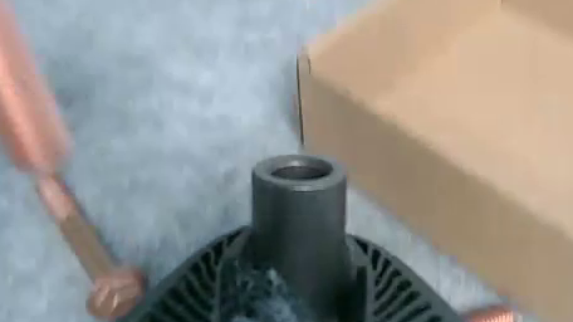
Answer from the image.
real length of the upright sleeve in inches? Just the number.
1.2
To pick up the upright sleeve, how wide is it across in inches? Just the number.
0.6
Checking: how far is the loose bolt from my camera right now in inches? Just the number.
7.3
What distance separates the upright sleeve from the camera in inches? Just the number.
4.3
